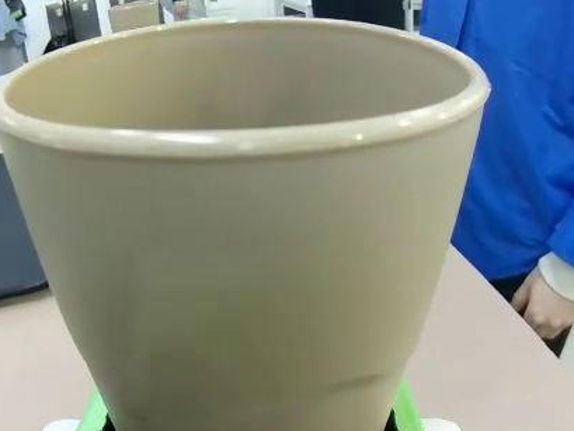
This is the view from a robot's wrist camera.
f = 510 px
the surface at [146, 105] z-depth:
4 in.
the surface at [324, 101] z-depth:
4 in.
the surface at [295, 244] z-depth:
2 in.
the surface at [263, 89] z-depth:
5 in.
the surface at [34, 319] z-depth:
13 in.
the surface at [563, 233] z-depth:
20 in.
